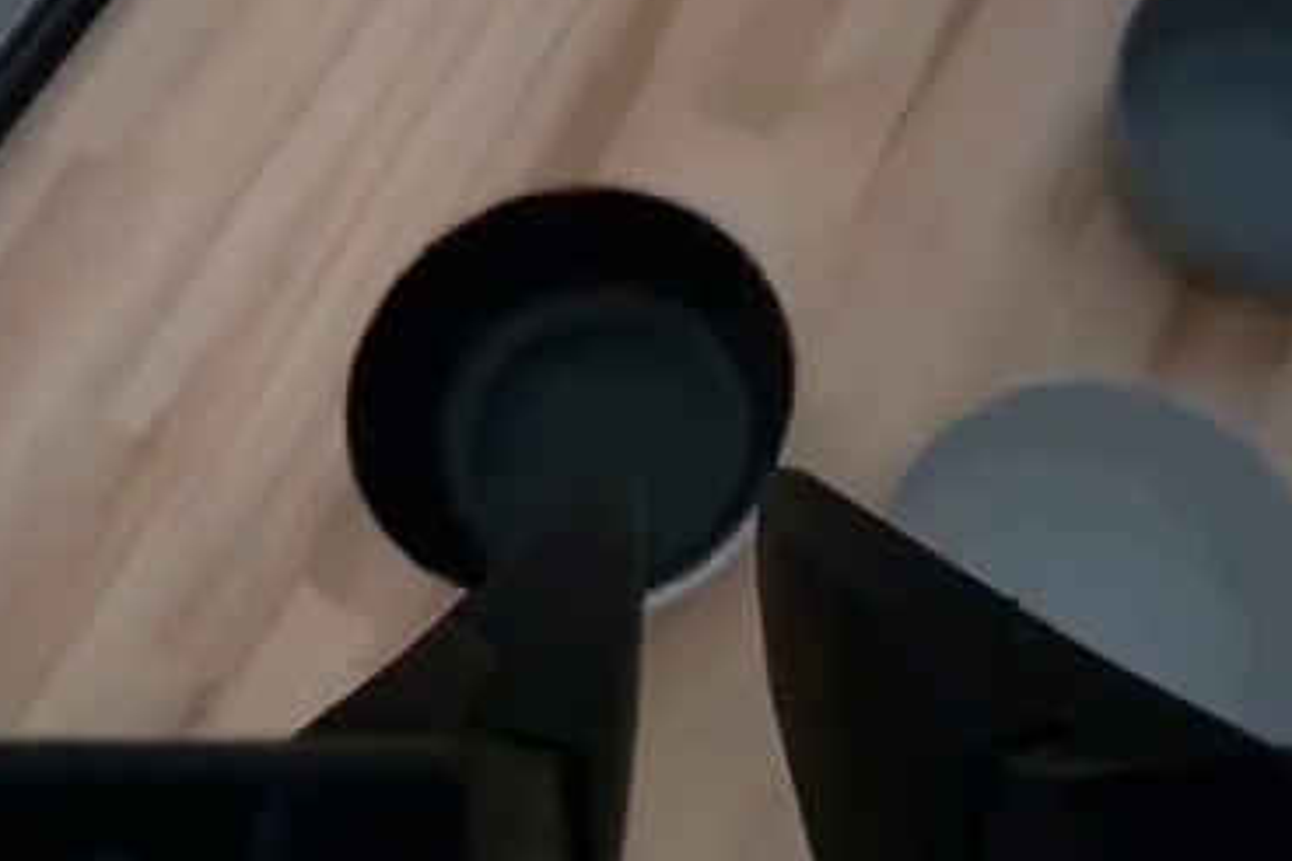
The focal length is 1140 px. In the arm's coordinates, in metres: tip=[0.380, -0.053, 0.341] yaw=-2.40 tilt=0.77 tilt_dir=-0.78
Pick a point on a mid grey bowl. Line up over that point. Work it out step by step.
Mid grey bowl: pixel (1083, 491)
Going straight down, the gripper lands at: (683, 764)
Error right in the image: about 0.163 m
Error up in the image: about 0.101 m
Image right, in the arm's axes = (cos(yaw), sin(yaw)) = (cos(-2.40), sin(-2.40)) = (-0.737, -0.675)
Image up, in the arm's axes = (-sin(yaw), cos(yaw)) = (0.675, -0.737)
Move = error right * image right + error up * image up = 0.163 * (-0.737, -0.675) + 0.101 * (0.675, -0.737) = (-0.052, -0.184) m
Goal = tip + move = (0.380, -0.053) + (-0.052, -0.184) = (0.328, -0.237) m
Distance to move = sqrt((-0.052)^2 + (-0.184)^2) = 0.191 m
Lined up already (within 0.02 m)? 0.191 >= 0.02, so no
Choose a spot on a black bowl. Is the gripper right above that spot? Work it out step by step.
Black bowl: pixel (572, 372)
Going straight down, the gripper lands at: (683, 764)
Error right in the image: about -0.041 m
Error up in the image: about 0.149 m
Image right, in the arm's axes = (cos(yaw), sin(yaw)) = (cos(-2.40), sin(-2.40)) = (-0.737, -0.675)
Image up, in the arm's axes = (-sin(yaw), cos(yaw)) = (0.675, -0.737)
Move = error right * image right + error up * image up = -0.041 * (-0.737, -0.675) + 0.149 * (0.675, -0.737) = (0.131, -0.082) m
Goal = tip + move = (0.380, -0.053) + (0.131, -0.082) = (0.511, -0.135) m
Distance to move = sqrt(0.131^2 + (-0.082)^2) = 0.155 m
Lined up (within 0.02 m)? 0.155 >= 0.02, so no
